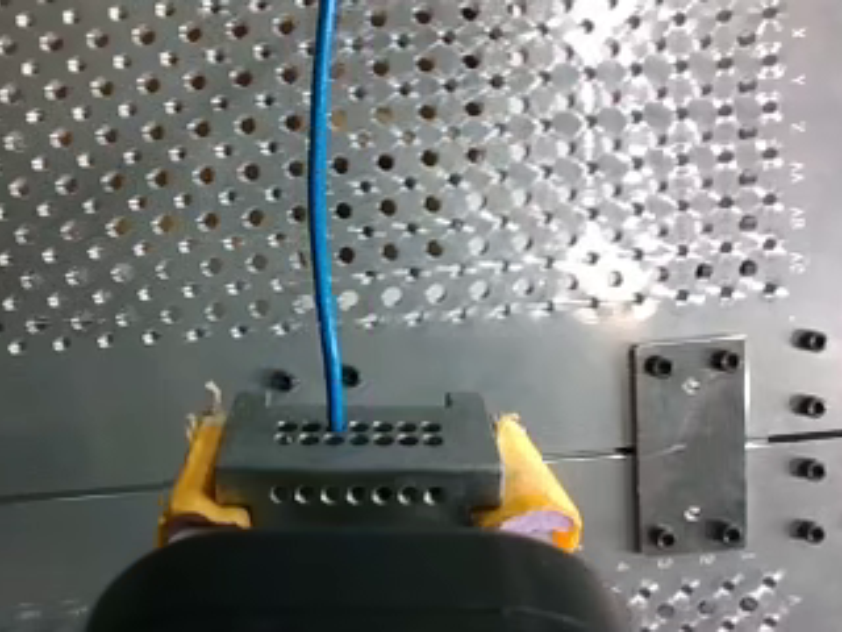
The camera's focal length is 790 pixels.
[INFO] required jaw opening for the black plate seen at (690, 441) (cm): 5.1
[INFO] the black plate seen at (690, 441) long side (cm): 9.8
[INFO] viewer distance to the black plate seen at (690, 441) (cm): 36.2
